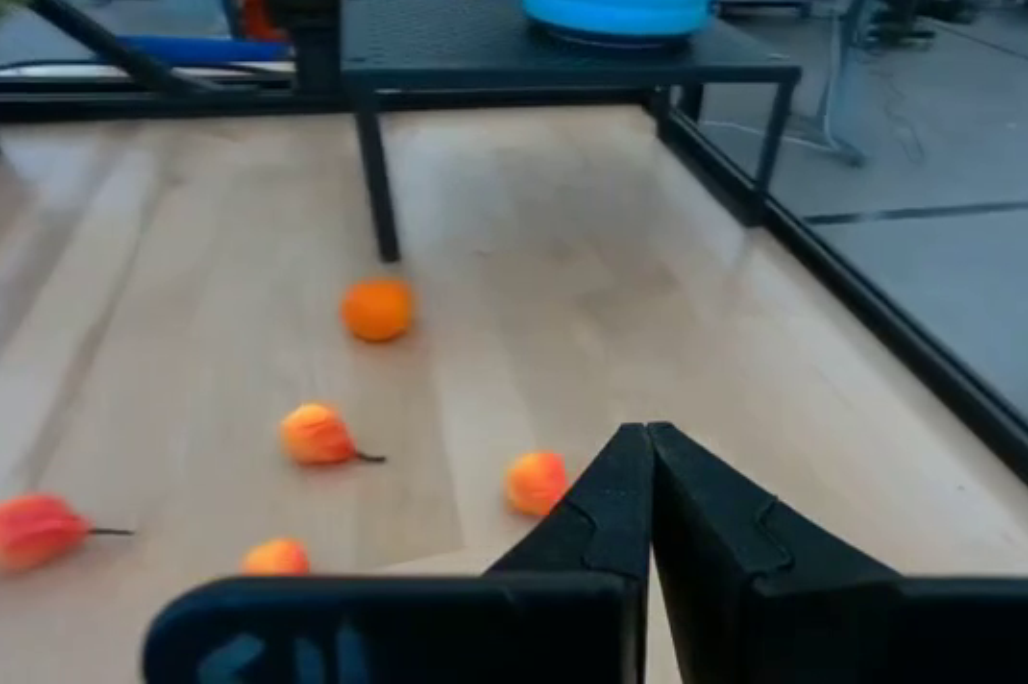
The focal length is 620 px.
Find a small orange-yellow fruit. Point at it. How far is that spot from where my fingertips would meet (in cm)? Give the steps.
Where the fingertips would meet: pixel (642, 447), depth ≈ 10.9 cm
Small orange-yellow fruit: pixel (377, 306), depth ≈ 37.7 cm
Forward = object depth - fingertip depth = 37.7 - 10.9 = 26.8 cm
Right of the fingertips ≈ -13.5 cm
Down from the fingertips ≈ -4.0 cm
Total distance = √(forward² + right² + down²) = √(26.8² + (-13.5)² + (-4.0)²) = 30.3 cm
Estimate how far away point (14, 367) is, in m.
0.346
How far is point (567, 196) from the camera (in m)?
0.560
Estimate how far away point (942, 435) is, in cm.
36.2
